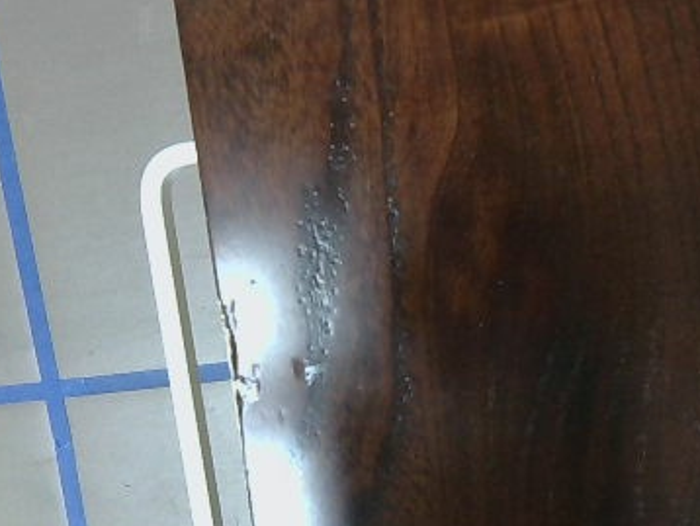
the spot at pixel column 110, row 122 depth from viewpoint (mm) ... 489
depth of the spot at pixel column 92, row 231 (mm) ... 500
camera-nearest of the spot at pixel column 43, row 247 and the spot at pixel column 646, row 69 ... spot at pixel column 646, row 69
